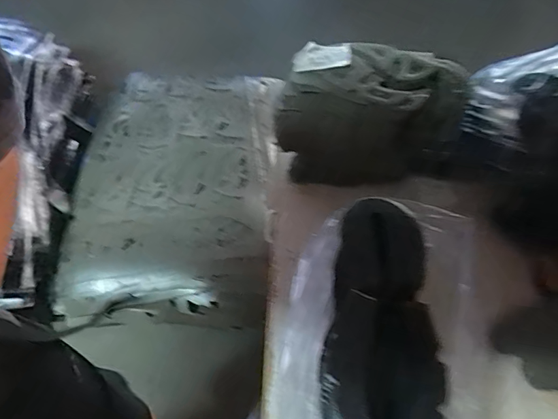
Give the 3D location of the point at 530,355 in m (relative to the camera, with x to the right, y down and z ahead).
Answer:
(0.279, 0.162, 0.460)

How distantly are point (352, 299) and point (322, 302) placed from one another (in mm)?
114

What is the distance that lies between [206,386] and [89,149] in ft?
2.869

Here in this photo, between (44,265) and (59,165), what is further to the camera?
(59,165)

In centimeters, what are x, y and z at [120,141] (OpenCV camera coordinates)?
(-53.7, -23.0, 140.5)

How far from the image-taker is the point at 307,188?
2.059 ft

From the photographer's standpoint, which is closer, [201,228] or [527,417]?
[527,417]

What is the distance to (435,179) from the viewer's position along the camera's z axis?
0.609 metres

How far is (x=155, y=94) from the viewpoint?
153.7 centimetres

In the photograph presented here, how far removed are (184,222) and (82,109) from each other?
0.691 meters

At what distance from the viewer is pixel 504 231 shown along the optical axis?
0.536 m

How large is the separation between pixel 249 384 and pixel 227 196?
54.9 cm

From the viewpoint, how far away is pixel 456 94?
52.2cm

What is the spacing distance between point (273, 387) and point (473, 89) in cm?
44.7

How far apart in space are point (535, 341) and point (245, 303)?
0.754 metres

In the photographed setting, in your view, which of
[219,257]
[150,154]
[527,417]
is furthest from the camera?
[150,154]

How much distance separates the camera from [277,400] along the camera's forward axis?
46.6cm

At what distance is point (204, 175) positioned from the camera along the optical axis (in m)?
1.289

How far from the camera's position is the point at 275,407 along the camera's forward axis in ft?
1.527

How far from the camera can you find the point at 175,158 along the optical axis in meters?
1.354

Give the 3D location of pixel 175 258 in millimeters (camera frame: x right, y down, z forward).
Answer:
(-288, 135, 1148)

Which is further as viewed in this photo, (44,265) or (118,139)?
(118,139)

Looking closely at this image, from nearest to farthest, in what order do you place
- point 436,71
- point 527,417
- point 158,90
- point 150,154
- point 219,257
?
point 527,417 < point 436,71 < point 219,257 < point 150,154 < point 158,90
